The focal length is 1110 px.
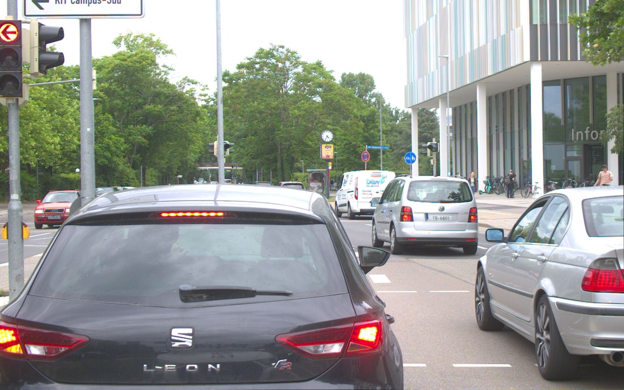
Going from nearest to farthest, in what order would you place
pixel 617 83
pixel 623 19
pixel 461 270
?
1. pixel 461 270
2. pixel 623 19
3. pixel 617 83

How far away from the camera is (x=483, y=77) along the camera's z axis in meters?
80.0

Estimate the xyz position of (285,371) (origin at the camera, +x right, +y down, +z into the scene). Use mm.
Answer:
(-91, 660, 4089)

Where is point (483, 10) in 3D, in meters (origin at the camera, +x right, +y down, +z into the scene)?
(12.36, -12.77, 79.38)

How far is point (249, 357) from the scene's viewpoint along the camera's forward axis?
404 centimetres

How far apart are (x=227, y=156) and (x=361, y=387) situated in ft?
125

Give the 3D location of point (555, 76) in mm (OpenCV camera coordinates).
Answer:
(16993, -7907, 77173)

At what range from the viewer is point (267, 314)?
4.12 meters

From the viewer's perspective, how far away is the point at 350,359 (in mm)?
4205

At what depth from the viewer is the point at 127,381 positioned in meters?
4.05

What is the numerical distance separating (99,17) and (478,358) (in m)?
8.83

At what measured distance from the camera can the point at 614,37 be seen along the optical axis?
2480 cm

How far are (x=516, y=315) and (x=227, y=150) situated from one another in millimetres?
32954

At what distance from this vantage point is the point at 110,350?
4.04m

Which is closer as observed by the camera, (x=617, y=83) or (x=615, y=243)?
(x=615, y=243)

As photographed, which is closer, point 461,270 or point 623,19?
point 461,270

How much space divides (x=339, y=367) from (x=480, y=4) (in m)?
77.8

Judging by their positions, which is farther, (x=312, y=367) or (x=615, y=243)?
(x=615, y=243)

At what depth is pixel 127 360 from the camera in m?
4.07

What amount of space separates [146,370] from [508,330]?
6.24 meters

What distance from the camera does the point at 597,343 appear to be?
698 cm

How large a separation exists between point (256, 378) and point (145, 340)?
0.44 m

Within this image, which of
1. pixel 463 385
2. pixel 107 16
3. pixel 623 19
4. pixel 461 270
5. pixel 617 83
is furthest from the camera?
pixel 617 83
